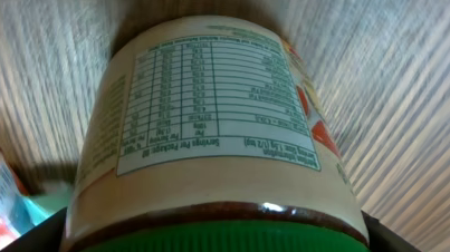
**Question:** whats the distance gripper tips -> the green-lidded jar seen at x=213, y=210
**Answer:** 4.0 centimeters

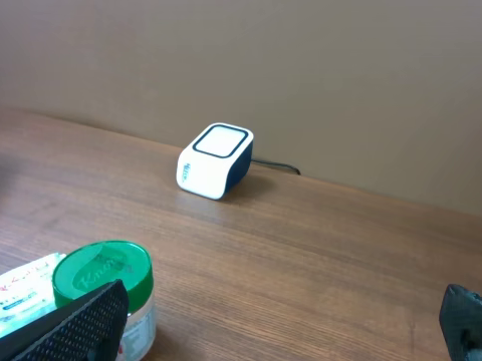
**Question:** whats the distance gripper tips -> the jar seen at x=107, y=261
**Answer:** 20.4 centimeters

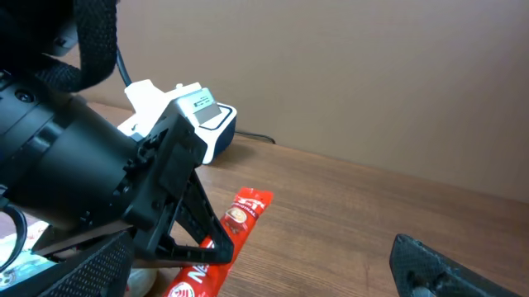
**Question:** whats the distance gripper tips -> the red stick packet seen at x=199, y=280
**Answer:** 9.9 centimeters

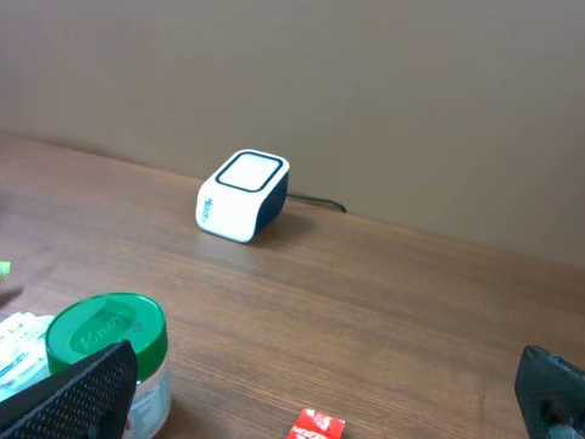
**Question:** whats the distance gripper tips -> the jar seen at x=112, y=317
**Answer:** 20.4 centimeters

